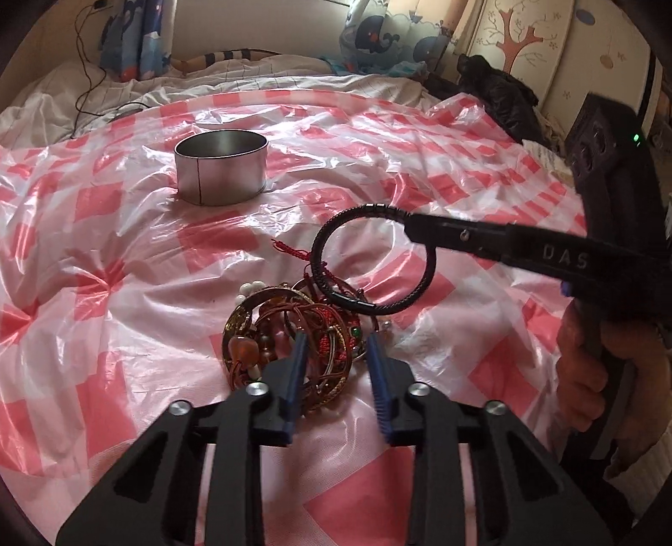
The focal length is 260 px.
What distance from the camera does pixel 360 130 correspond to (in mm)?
467

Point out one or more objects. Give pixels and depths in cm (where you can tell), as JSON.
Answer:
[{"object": "round metal tin", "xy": [221, 166], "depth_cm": 20.2}, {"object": "black braided bracelet", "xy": [370, 261]}, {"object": "red knotted cord", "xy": [293, 251]}]

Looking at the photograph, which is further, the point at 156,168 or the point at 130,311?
the point at 156,168

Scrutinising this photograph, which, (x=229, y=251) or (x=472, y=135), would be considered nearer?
(x=229, y=251)

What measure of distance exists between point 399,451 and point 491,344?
0.097 meters

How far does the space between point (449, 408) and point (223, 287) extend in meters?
0.154

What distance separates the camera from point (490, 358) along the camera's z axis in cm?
14.4

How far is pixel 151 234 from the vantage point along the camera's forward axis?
17.3 centimetres

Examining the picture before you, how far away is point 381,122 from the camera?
554 millimetres

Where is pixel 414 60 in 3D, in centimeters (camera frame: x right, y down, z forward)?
(41.5, -111.4, 98.5)

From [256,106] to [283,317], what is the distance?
0.475m

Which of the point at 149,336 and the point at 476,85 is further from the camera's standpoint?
the point at 476,85

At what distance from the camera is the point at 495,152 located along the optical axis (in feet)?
1.800

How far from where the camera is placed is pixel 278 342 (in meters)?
0.137

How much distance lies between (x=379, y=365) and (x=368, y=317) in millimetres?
74

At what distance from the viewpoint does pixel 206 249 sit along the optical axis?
0.179 meters

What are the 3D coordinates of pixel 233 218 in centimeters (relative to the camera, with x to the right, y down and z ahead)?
(-8.4, -4.5, 20.0)

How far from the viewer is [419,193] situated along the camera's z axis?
0.299m
